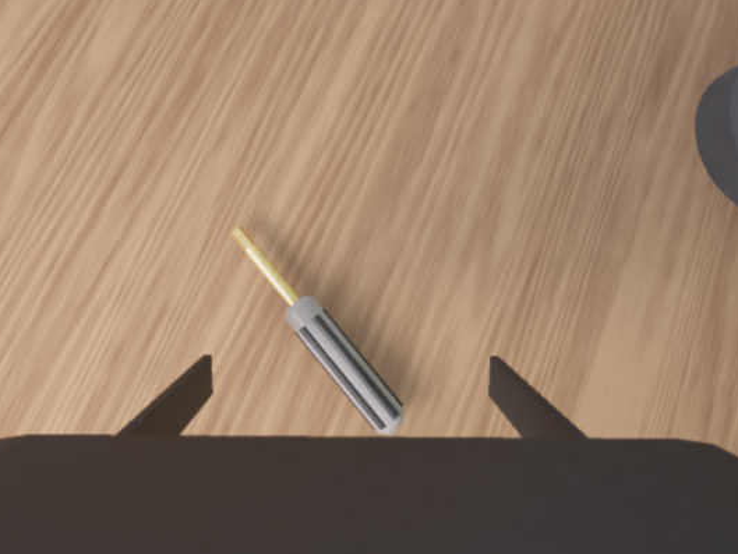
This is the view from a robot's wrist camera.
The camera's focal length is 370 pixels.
- the screwdriver at (332, 348) range from camera: 15 cm.
- the point at (509, 78) to the point at (267, 306) depth separation: 3 cm.
- range to the point at (219, 150): 17 cm.
- viewer distance to the point at (380, 299): 18 cm.
- farther from viewpoint the point at (437, 31) vs the point at (29, 140): The point at (437, 31).
